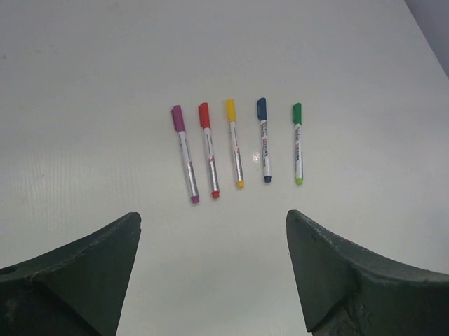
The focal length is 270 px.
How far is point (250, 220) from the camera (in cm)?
36.6
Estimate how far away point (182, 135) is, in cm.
37.1
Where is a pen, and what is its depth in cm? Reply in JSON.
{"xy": [177, 113], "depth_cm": 38.0}
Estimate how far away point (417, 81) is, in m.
0.600
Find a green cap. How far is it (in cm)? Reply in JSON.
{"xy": [297, 108], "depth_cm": 45.5}
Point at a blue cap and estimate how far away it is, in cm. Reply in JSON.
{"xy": [262, 101], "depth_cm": 43.5}
